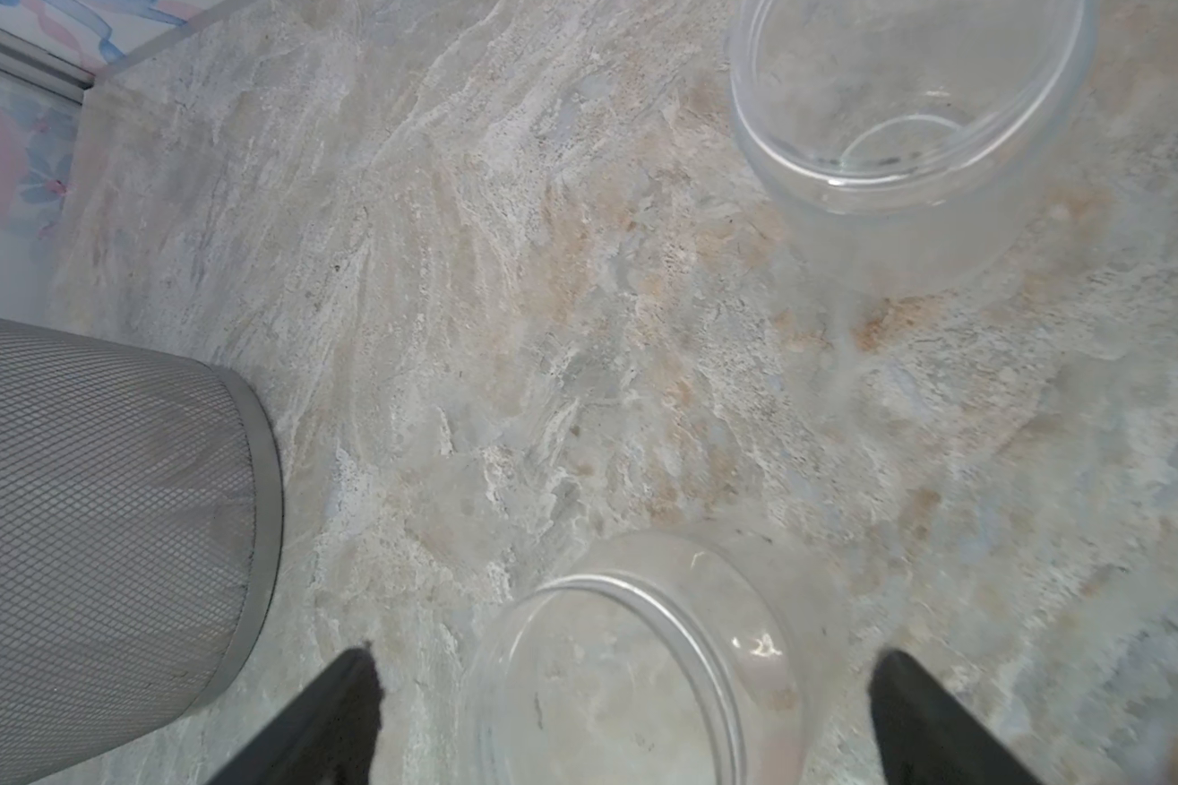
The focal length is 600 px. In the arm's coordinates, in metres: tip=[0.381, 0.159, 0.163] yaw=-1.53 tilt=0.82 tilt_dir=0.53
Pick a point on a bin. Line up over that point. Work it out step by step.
Bin: at (43, 508)
Where the gripper would land: (700, 644)
Gap right in the image ~ -0.310 m
Gap up in the image ~ 0.020 m
Image right, in the arm's axes = (cos(yaw), sin(yaw)) = (cos(-1.53), sin(-1.53)) = (0.041, -0.999)
Image up, in the arm's axes = (-sin(yaw), cos(yaw)) = (0.999, 0.041)
Move = gap right * image right + gap up * image up = -0.310 * (0.041, -0.999) + 0.020 * (0.999, 0.041) = (0.007, 0.311) m
Target = tip + move = (0.381, 0.159) + (0.007, 0.311) = (0.388, 0.470) m
Length of the move = sqrt(0.007**2 + 0.311**2) = 0.311 m
Lined up before moving (within 0.02 m)? 0.311 >= 0.02, so no
